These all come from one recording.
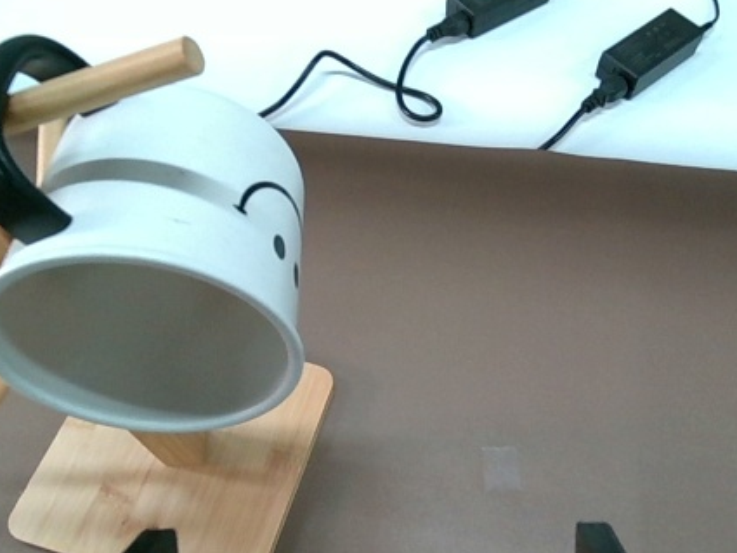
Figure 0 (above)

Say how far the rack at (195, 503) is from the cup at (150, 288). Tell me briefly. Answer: Estimated: 8.9 in.
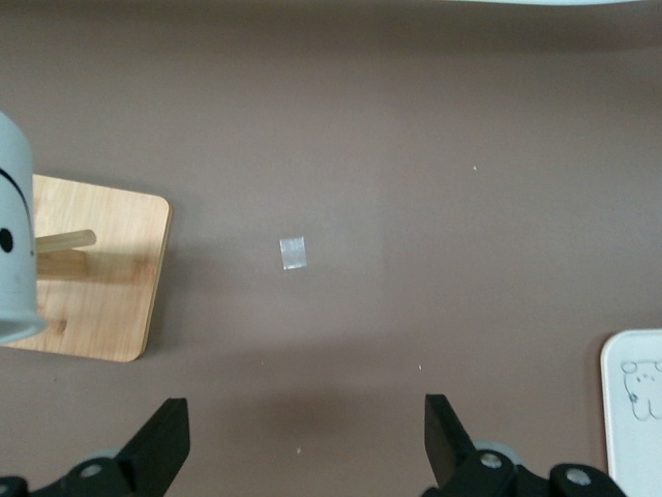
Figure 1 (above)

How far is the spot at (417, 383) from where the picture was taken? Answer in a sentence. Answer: That's 16.1 in.
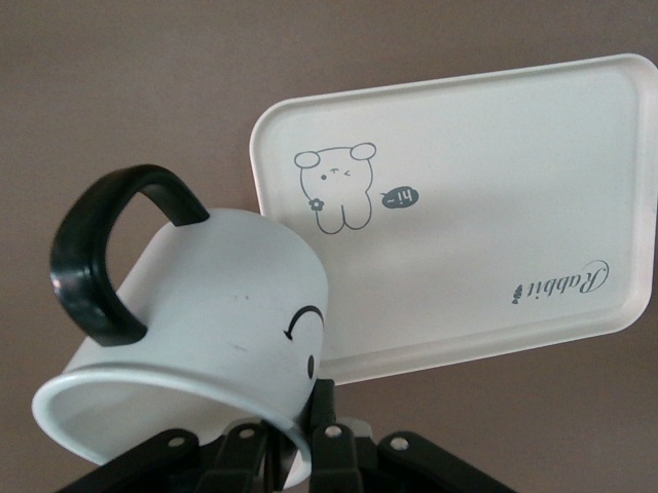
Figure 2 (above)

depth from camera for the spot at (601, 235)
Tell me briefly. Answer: Roughly 12.7 in.
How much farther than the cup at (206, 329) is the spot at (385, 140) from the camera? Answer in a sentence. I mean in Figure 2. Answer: My estimate is 6.8 in.
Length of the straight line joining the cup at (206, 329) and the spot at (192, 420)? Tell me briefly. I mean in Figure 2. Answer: About 2.6 in apart.
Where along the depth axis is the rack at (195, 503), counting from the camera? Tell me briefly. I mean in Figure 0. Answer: 16.8 in, roughly.
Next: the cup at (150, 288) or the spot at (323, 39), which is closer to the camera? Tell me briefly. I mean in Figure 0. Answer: Looks like the cup at (150, 288).
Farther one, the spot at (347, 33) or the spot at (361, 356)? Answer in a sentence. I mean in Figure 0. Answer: I'd go with the spot at (347, 33).
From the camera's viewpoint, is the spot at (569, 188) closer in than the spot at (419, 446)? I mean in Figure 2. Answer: no
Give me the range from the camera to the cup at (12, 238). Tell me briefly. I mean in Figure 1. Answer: 5.8 in or so.
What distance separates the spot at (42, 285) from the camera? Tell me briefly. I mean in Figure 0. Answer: Depth: 8.5 in.
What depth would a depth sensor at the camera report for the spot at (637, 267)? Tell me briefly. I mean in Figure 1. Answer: Depth: 17.6 in.
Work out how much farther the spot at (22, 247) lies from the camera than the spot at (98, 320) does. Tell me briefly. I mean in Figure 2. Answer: Approximately 7.2 in.
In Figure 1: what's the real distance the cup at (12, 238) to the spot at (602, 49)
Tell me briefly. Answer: Straight line: 22.9 in.
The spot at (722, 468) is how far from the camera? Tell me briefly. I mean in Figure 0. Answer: Depth: 17.1 in.
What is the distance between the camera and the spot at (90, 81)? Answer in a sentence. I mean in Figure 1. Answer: It's about 15.6 in away.
